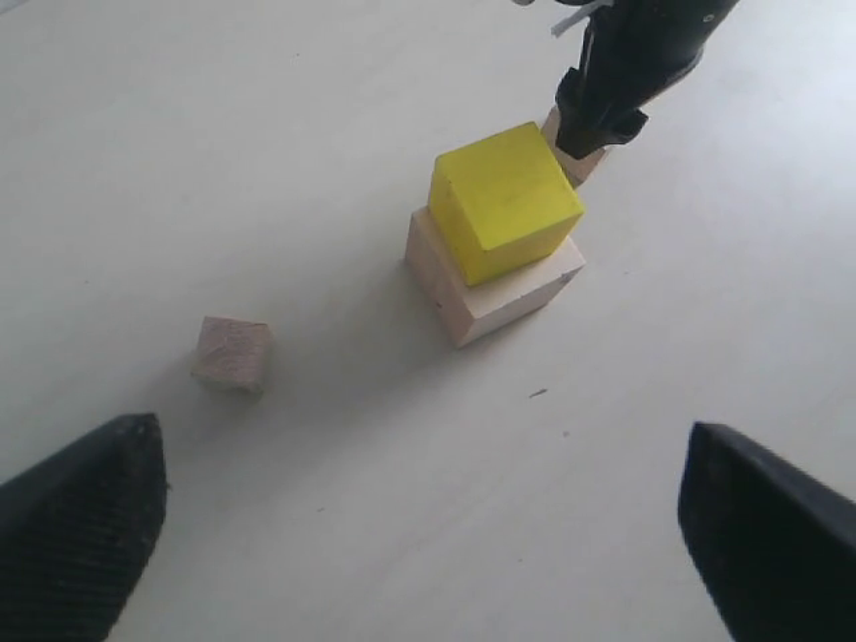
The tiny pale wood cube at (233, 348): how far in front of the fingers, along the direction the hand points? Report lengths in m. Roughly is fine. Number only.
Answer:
0.27
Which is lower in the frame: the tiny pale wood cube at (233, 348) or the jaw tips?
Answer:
the jaw tips
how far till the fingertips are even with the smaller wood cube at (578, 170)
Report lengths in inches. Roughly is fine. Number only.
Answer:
16
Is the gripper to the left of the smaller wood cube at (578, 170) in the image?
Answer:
yes
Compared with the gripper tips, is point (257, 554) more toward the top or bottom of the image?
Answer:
bottom
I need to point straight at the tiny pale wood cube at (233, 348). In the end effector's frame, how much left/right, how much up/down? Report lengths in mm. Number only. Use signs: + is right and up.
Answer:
(-120, -104)
